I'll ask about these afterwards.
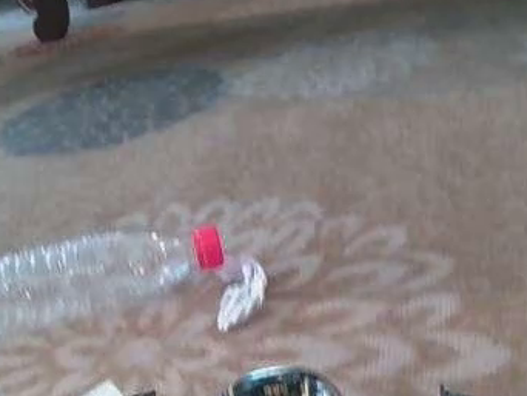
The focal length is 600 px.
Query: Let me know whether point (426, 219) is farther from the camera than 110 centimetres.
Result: No.
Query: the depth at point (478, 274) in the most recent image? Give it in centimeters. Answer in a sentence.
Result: It's about 40.6 centimetres away.
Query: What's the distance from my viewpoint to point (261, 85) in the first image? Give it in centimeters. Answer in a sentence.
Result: Its depth is about 90.5 centimetres.
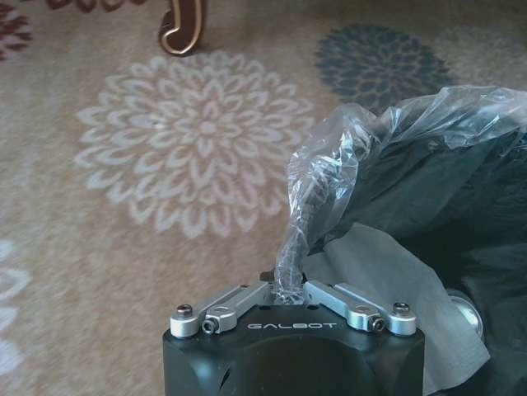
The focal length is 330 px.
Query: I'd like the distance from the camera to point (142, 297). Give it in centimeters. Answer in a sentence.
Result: The depth is 44.8 centimetres.
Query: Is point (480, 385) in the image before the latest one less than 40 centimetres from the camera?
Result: Yes.
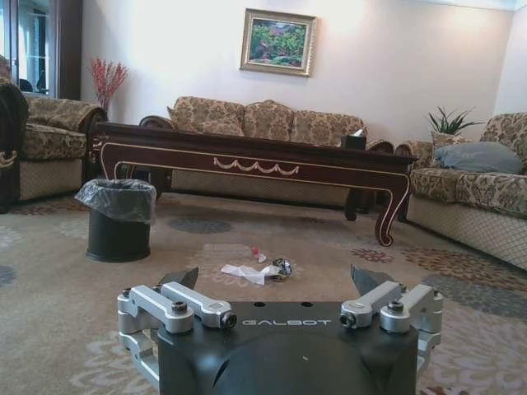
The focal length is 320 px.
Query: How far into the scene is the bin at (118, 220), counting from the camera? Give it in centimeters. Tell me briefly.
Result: Depth: 109.6 centimetres.
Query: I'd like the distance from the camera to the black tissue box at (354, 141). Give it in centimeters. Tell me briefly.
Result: Depth: 185.0 centimetres.
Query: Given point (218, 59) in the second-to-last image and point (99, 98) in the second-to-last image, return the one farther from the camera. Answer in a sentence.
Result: It would be point (218, 59) in the second-to-last image.
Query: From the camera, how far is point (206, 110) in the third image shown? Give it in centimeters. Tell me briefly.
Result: 339.1 centimetres, roughly.
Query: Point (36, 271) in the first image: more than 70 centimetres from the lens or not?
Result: No.
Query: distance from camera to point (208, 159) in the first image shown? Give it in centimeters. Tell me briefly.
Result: Somewhere near 68.5 centimetres.
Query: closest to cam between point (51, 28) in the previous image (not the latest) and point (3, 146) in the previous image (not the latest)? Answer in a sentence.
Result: I'd say point (3, 146) in the previous image (not the latest).
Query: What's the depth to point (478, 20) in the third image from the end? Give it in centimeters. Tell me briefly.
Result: About 101.2 centimetres.
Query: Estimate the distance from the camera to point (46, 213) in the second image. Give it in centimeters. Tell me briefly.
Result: Depth: 48.0 centimetres.
